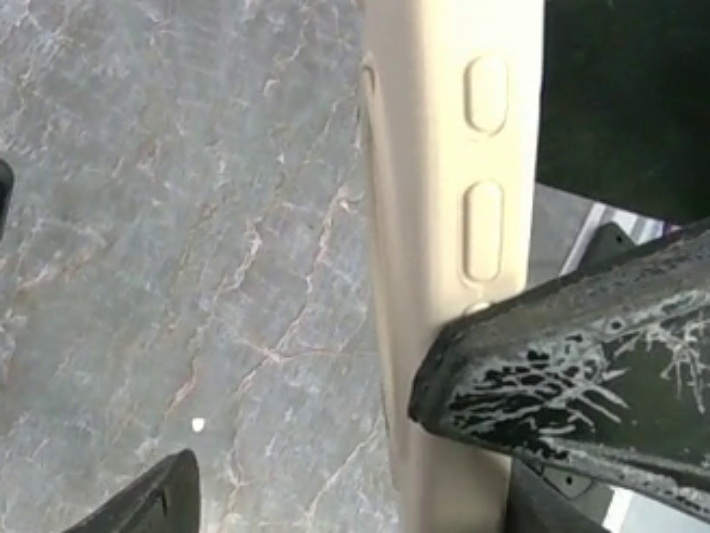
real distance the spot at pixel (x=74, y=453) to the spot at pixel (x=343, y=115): 10 inches
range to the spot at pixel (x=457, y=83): 3 inches
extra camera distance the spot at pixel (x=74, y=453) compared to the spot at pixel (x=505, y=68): 12 inches
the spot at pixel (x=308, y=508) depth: 17 inches
